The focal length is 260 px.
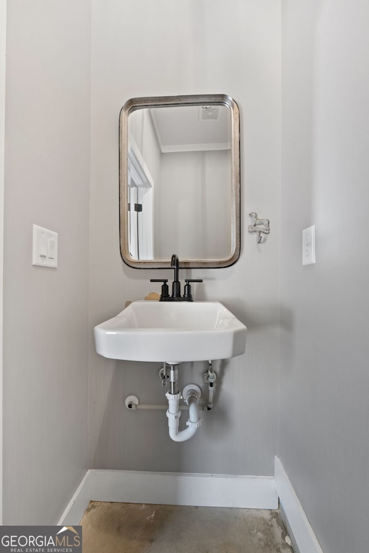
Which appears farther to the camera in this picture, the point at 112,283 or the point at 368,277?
the point at 112,283

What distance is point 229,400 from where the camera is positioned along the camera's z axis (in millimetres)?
1045

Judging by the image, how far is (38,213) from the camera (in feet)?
2.36

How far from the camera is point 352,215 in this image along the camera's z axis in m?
0.57

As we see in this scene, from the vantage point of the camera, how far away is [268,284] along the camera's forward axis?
1049mm

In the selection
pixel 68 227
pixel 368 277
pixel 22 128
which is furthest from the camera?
pixel 68 227

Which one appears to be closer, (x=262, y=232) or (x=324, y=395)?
(x=324, y=395)

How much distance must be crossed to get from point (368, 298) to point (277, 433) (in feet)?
2.56

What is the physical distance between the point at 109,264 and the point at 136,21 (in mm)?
1016

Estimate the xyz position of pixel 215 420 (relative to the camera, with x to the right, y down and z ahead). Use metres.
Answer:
(0.12, 0.57, 1.04)

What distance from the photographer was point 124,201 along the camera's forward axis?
108 cm

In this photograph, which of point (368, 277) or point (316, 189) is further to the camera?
point (316, 189)

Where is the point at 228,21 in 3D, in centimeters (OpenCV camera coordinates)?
(18, -104, 107)

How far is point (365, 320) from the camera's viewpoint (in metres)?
0.52

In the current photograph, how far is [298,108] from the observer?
2.90 ft

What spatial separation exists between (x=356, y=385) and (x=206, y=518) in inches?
32.6

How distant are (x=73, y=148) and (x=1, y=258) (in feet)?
1.83

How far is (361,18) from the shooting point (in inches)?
21.6

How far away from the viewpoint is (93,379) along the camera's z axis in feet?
3.52

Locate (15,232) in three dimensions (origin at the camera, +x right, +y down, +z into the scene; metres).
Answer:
(-0.40, -0.10, 0.62)

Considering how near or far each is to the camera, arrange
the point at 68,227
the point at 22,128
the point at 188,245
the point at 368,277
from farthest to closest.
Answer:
the point at 188,245
the point at 68,227
the point at 22,128
the point at 368,277

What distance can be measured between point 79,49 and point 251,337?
1293mm

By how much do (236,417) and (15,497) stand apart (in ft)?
2.42
